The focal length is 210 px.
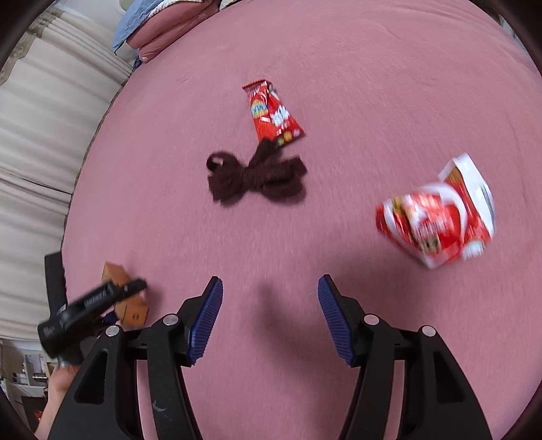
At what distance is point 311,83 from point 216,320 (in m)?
0.286

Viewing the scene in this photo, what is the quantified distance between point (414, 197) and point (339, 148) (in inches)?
3.35

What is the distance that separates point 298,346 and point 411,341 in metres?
0.108

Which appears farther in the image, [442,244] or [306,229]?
[306,229]

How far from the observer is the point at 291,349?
0.503 ft

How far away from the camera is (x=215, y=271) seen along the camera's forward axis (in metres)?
0.203

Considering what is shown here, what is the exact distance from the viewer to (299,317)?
6.21 inches

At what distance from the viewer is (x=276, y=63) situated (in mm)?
240

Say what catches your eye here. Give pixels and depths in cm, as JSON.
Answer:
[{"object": "crumpled wrapper", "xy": [437, 217], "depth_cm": 10.2}, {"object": "red snack wrapper", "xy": [273, 115], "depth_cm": 19.2}, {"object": "bow", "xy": [257, 176], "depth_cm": 17.8}, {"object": "gold box", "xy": [130, 308], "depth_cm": 21.3}]

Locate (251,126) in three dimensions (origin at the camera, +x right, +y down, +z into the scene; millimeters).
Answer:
(-22, -120, 225)

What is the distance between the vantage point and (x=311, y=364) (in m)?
0.143

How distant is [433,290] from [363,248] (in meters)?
0.067

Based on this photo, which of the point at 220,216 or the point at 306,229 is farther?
the point at 220,216

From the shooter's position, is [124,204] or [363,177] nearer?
[363,177]

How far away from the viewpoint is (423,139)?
0.136 meters

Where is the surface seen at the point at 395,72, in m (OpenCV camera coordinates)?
(0.144, -0.177, 0.156)

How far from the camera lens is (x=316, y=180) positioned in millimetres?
176

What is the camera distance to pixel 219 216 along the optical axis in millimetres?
216
